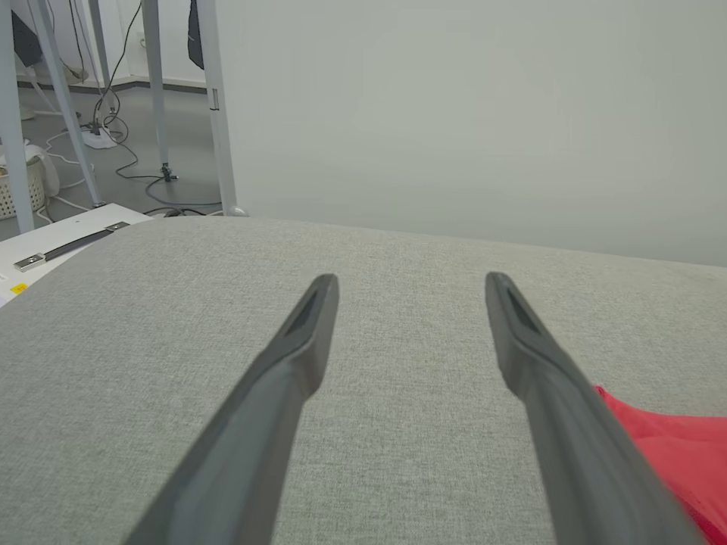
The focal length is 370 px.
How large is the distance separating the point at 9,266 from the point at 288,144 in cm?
47.1

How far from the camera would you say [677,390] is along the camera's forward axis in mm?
238

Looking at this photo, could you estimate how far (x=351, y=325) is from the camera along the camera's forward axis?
0.277 m

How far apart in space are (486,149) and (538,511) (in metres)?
0.499

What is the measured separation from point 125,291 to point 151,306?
3.4 centimetres

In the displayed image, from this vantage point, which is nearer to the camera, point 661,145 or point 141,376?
point 141,376

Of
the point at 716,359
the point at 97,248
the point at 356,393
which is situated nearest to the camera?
the point at 356,393

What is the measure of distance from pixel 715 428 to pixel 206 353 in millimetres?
326

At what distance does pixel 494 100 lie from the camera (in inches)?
20.20

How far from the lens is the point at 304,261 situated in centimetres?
34.9

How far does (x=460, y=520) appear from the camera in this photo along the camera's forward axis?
17.4 centimetres

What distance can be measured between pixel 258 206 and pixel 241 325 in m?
0.440

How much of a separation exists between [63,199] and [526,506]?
1.341 metres

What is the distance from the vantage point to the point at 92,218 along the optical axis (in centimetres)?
74.1

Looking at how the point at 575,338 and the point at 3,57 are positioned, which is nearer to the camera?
the point at 575,338

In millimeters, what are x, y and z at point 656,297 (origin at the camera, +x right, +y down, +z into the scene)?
(287, 25, 335)

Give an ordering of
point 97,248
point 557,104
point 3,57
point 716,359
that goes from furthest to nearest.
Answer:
point 3,57
point 557,104
point 97,248
point 716,359

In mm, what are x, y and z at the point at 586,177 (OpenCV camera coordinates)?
(353, -151, 548)

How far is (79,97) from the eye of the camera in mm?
1852

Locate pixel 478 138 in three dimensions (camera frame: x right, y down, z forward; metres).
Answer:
(0.177, -0.206, 0.546)

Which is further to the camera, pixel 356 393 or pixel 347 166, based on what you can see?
pixel 347 166

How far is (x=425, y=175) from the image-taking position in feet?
1.946

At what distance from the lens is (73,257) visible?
370 millimetres
